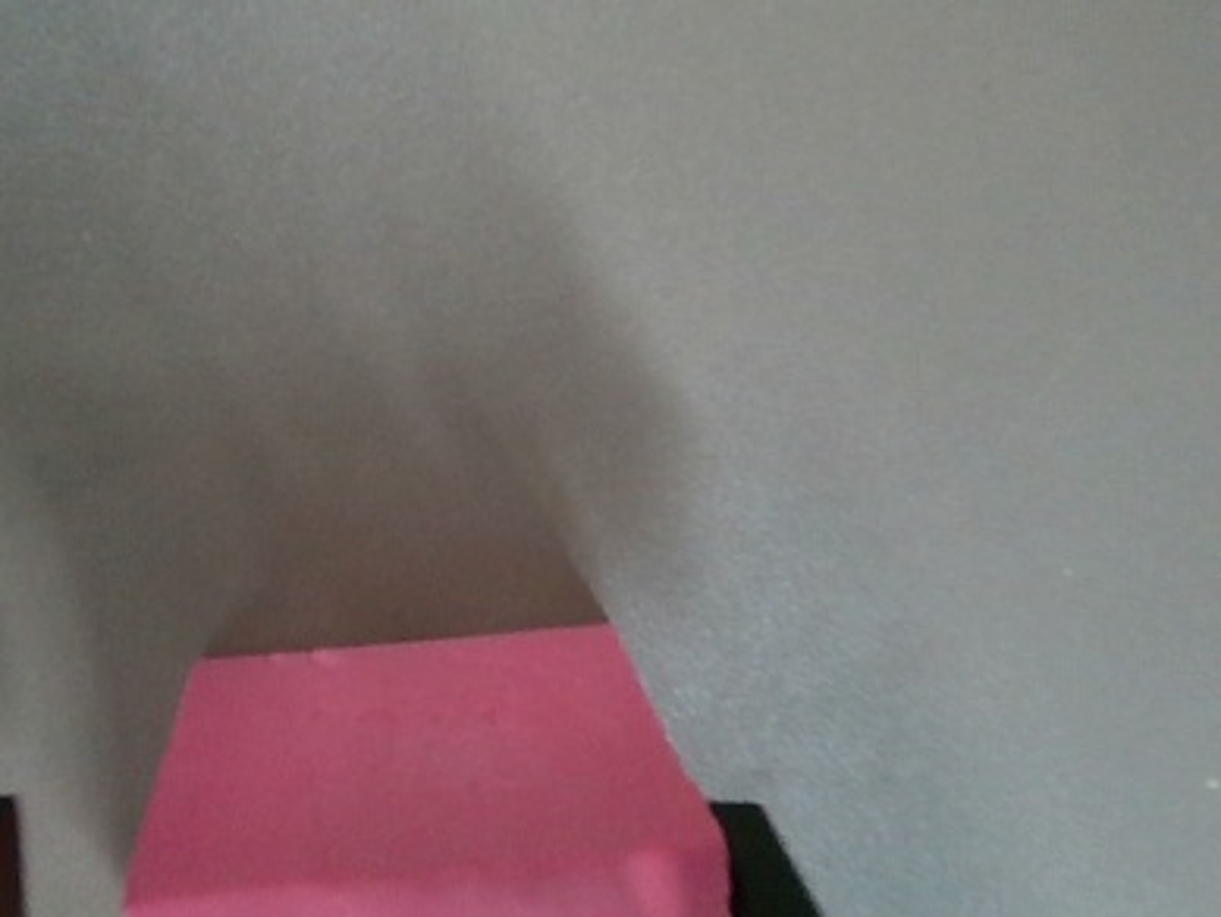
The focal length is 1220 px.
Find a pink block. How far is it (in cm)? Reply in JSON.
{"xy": [431, 874], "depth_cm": 11.9}
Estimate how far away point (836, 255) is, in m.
0.169
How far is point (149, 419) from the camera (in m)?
0.169
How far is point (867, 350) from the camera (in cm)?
17.2
